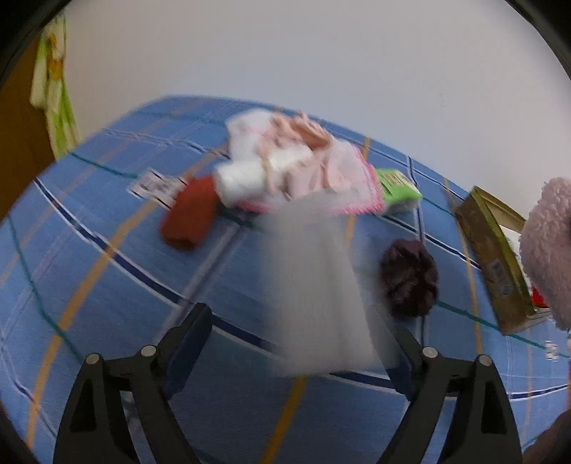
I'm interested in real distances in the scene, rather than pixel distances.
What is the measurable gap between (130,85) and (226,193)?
0.62 meters

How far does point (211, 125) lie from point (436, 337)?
369 mm

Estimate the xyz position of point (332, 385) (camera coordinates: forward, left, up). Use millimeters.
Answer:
(108, -28, -85)

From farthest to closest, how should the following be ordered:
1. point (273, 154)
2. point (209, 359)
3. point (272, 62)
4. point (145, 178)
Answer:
1. point (272, 62)
2. point (145, 178)
3. point (273, 154)
4. point (209, 359)

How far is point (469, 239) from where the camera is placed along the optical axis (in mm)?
218

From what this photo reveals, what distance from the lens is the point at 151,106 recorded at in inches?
13.48

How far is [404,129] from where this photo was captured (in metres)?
0.30

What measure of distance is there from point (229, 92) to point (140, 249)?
373mm

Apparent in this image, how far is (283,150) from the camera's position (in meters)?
0.16

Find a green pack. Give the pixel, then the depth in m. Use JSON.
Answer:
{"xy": [396, 186], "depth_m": 0.200}

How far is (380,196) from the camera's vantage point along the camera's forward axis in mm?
183

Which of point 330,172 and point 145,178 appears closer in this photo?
point 330,172

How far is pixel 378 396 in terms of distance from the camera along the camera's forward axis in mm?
104

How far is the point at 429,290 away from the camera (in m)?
0.13

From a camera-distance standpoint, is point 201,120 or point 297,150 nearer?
point 297,150

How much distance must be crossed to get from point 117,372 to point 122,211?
160 millimetres

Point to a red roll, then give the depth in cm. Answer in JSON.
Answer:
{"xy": [188, 217], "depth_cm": 15.6}

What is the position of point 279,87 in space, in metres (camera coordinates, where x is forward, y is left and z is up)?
(0.327, 0.010, 0.273)

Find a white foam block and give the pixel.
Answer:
(314, 285)

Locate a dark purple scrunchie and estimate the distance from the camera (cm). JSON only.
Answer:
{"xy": [409, 283], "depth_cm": 12.8}

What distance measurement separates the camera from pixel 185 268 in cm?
14.0
